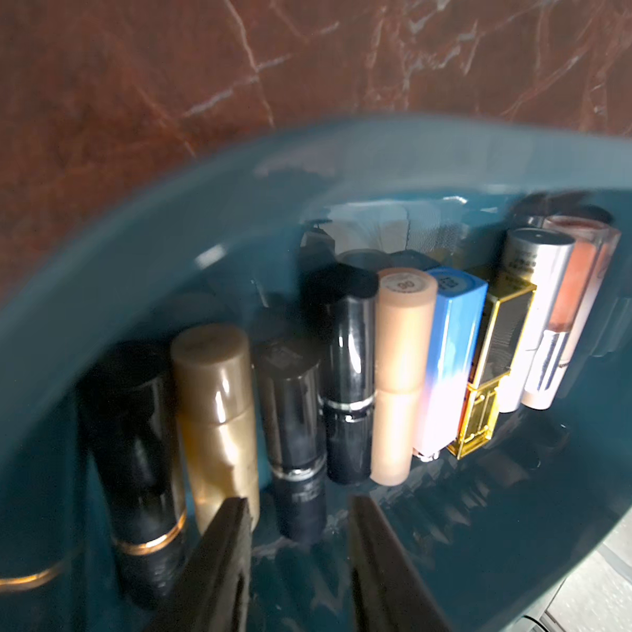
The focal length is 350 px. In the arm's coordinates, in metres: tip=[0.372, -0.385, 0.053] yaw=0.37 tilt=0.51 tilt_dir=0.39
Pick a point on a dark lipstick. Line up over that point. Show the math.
Dark lipstick: at (295, 438)
Going straight down, the gripper lands at: (266, 457)
Gap right in the picture ~ 0.009 m
Gap up in the picture ~ 0.006 m
Picture right, in the arm's axes = (cos(yaw), sin(yaw)) = (cos(0.37), sin(0.37)) = (0.932, 0.362)
Picture up, in the arm's axes = (-sin(yaw), cos(yaw)) = (-0.362, 0.932)
Move = gap right * picture right + gap up * picture up = 0.009 * (0.932, 0.362) + 0.006 * (-0.362, 0.932) = (0.006, 0.009) m
New position = tip + move = (0.372, -0.385) + (0.006, 0.009) = (0.378, -0.376) m
Length of the move = sqrt(0.006**2 + 0.009**2) = 0.011 m
Lined up before the move (within 0.02 m)? 0.011 < 0.02, so yes
